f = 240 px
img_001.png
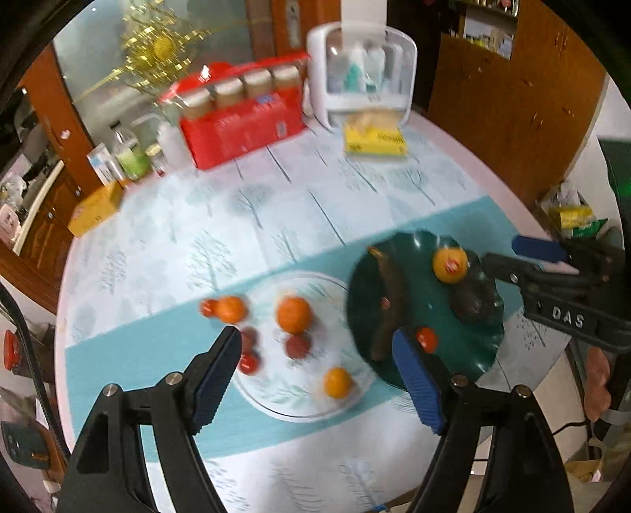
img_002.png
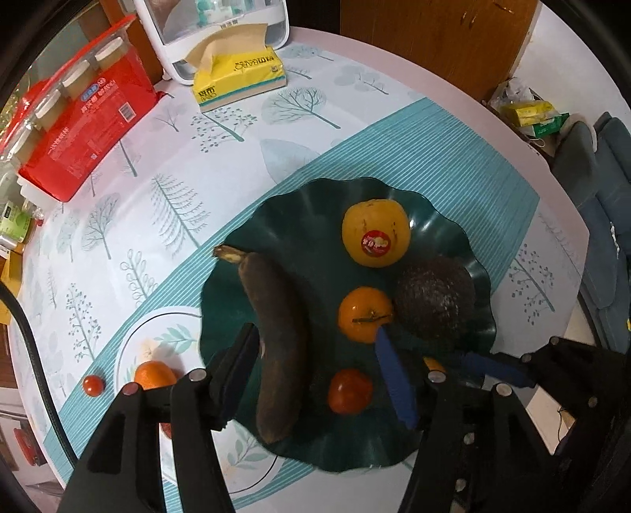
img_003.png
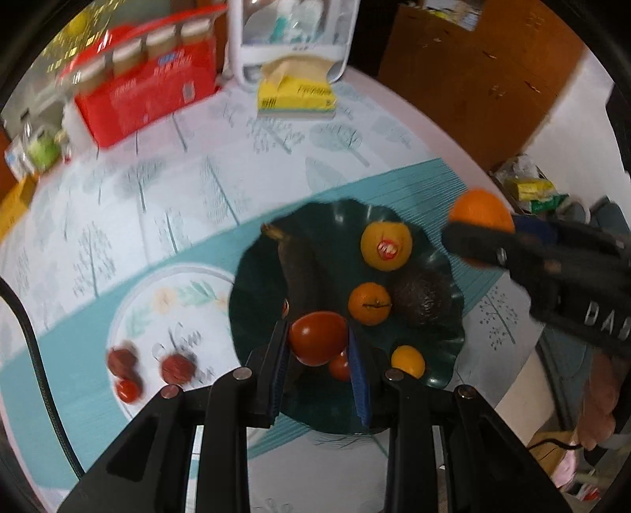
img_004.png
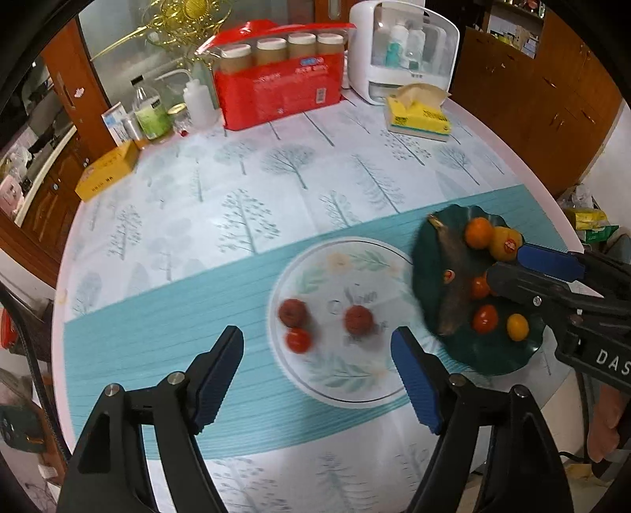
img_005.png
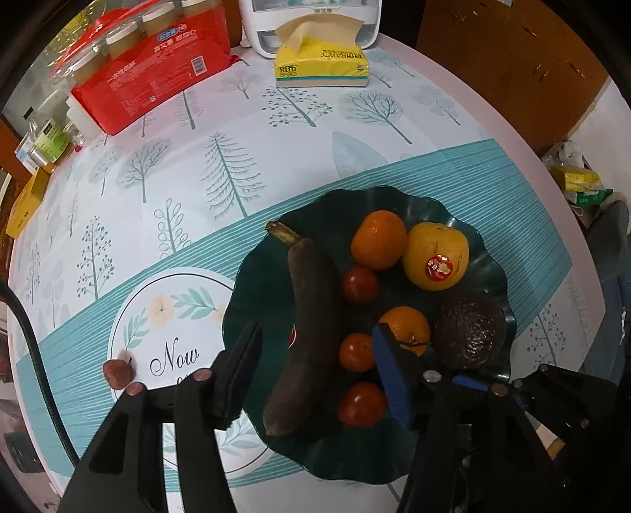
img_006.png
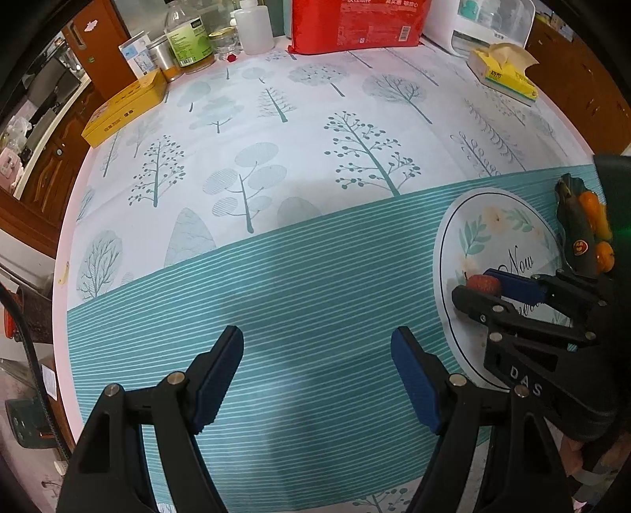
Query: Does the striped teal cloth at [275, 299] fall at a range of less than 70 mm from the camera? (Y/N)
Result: N
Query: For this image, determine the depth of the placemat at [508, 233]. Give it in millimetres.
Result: 176 mm
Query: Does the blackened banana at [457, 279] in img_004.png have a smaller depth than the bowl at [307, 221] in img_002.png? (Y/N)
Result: N
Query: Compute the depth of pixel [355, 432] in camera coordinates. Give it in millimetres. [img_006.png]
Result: 138 mm
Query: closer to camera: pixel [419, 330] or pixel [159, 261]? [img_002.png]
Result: pixel [419, 330]
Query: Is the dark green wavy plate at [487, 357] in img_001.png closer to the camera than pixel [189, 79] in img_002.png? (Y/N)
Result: Y
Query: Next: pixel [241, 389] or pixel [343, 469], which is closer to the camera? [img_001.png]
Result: pixel [343, 469]
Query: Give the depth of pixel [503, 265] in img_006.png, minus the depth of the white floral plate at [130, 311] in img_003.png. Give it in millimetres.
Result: -38 mm
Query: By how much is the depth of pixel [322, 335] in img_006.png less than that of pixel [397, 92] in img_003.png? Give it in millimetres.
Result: 1397 mm
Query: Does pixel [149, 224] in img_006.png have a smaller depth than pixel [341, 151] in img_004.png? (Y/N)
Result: Y
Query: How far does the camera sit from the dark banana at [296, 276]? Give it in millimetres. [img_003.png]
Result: 211 mm
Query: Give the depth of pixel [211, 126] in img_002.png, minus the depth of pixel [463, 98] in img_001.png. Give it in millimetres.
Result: -1036 mm
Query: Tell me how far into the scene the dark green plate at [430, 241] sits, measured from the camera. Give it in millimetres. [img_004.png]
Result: 275 mm
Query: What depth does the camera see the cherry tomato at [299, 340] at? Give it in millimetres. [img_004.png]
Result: 228 mm
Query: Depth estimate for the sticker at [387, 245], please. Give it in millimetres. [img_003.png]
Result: 215 mm
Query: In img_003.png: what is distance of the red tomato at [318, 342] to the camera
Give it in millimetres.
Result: 103 mm
